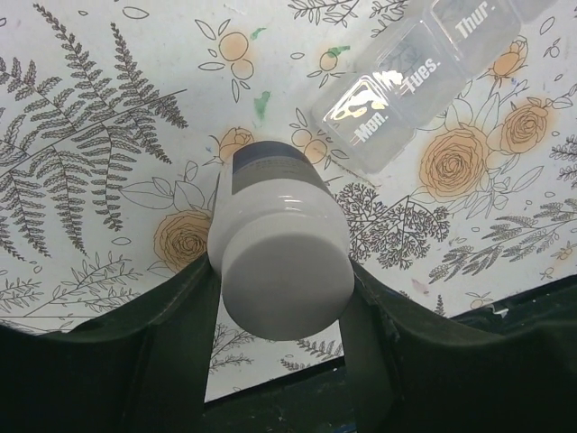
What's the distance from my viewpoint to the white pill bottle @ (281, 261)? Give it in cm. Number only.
10.1
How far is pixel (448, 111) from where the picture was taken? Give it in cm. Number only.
17.8
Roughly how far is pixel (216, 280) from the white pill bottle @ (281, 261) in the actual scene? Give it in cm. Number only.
4.7
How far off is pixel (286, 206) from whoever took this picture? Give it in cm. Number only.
10.8
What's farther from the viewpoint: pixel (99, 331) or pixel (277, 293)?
pixel (277, 293)
